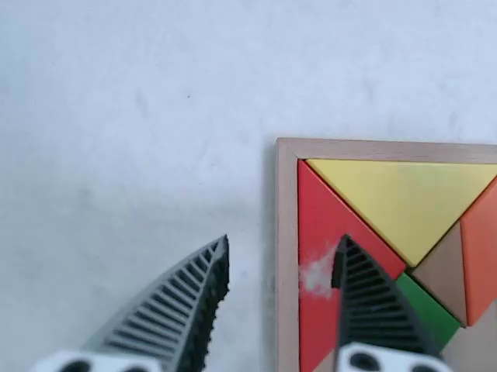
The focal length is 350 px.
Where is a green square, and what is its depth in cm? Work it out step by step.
Location: (436, 318)
Endpoints: (406, 274), (451, 338)
Span in pixels = sqrt((451 - 406)**2 + (338 - 274)**2) = 78 px
Physical span ~ 3.4 cm
Depth = focal length * physical span / span in pixels = 350 * 3.4 / 78 = 15.3 cm
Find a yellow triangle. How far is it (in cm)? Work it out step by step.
Location: (411, 201)
Endpoints: (399, 254), (402, 162)
Span in pixels = sqrt((402 - 399)**2 + (254 - 162)**2) = 92 px
Physical span ~ 4.3 cm
Depth = focal length * physical span / span in pixels = 350 * 4.3 / 92 = 16.4 cm
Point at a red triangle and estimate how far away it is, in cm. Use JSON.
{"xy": [327, 218], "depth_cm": 15.9}
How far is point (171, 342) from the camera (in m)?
0.082
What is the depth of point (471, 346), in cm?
16.3
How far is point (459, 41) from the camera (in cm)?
18.9
